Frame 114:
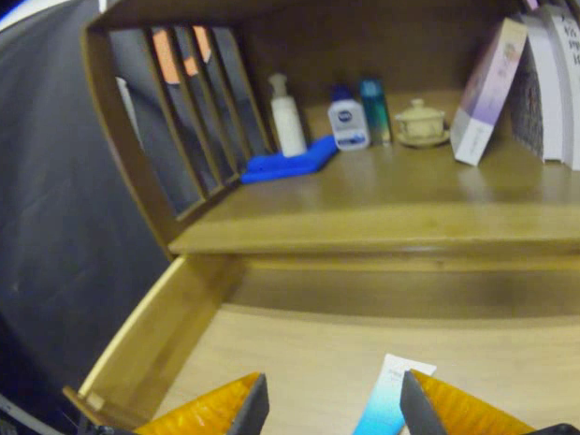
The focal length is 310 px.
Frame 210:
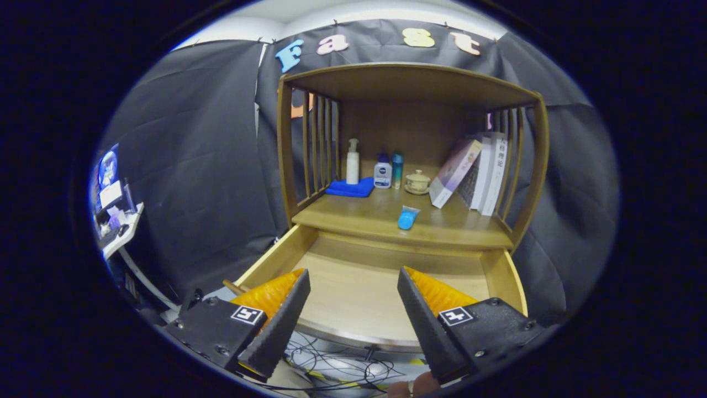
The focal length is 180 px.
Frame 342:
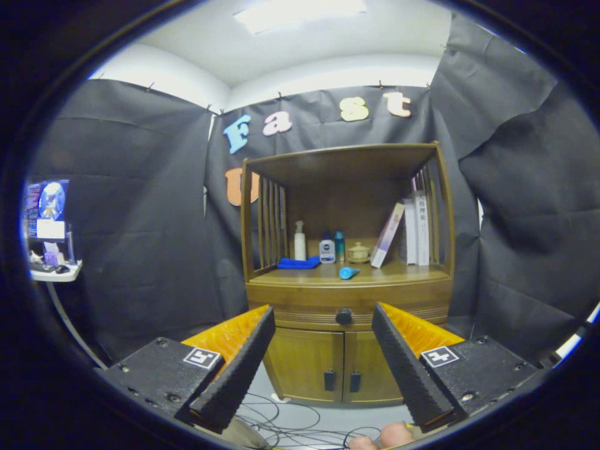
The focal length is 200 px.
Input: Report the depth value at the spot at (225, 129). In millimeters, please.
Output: About 1156 mm.
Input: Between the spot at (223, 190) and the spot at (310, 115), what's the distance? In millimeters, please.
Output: About 667 mm, straight-line.
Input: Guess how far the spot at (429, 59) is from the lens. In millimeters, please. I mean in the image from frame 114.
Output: 413 mm, roughly.
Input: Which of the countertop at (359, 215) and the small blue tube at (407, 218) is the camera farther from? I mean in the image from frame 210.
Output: That's the countertop.
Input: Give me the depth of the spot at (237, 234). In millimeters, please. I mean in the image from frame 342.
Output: 1041 mm, roughly.
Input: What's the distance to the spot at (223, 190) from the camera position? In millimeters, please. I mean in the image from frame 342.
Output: Looks like 1089 mm.
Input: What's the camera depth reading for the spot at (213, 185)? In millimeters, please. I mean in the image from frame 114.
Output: Approximately 483 mm.
